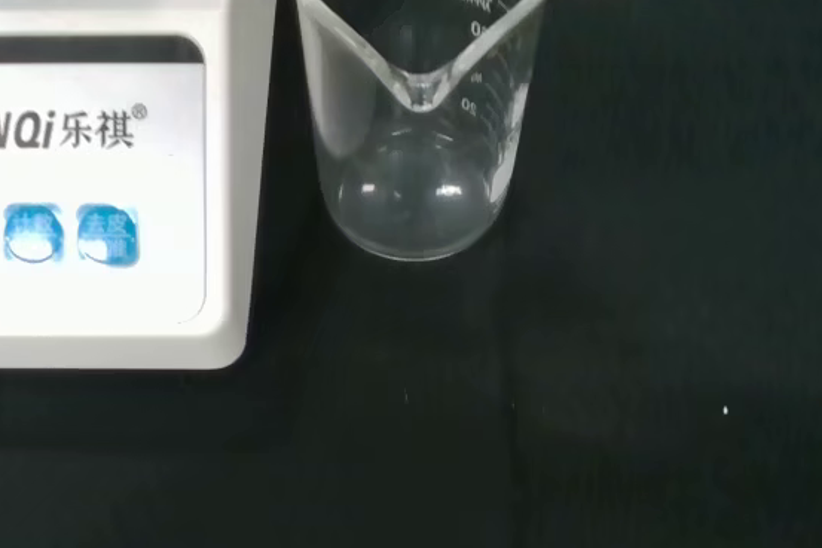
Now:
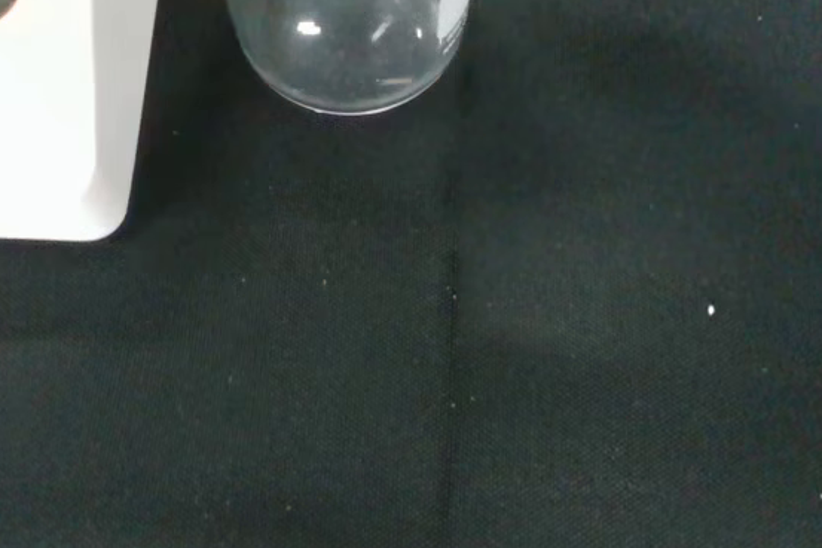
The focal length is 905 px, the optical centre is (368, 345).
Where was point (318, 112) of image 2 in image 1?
[392, 259]
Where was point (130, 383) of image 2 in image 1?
[253, 484]
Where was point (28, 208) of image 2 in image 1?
[176, 346]
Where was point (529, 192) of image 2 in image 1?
[568, 318]
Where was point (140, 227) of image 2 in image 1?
[254, 356]
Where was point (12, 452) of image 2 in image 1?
[161, 543]
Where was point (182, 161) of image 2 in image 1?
[284, 301]
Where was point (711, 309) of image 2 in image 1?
[725, 410]
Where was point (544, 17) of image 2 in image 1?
[570, 177]
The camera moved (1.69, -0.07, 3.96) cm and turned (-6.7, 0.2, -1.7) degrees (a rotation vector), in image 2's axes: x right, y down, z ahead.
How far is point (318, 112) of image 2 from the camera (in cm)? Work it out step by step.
Same point in image 1: (392, 259)
Lens distortion: small
Without the rotation = (392, 259) rotated by (6.7, -0.2, 1.7) degrees = (393, 151)
Disparity in x = 393 - 318 = 75 px
Pixels from centre = 393 - 368 = 25 px
Depth = (focal length × move right - pixels from centre × move ahead) / disparity = (905 × 1.69 - 25 × 3.96) / 75 = (1529.45 - 99) / 75 = 1430.45 / 75 = 19.1 cm
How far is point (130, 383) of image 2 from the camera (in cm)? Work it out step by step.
Same point in image 1: (253, 484)
Lens distortion: small
Without the rotation = (253, 484) rotated by (6.7, -0.2, 1.7) degrees = (249, 374)
Disparity in x = 249 - 130 = 119 px
Pixels from centre = 249 - 368 = -119 px
Depth = (focal length × move right - pixels from centre × move ahead) / disparity = (905 × 1.69 - (-119) × 3.96) / 119 = (1529.45 - (-471.24)) / 119 = 2000.69 / 119 = 16.8 cm
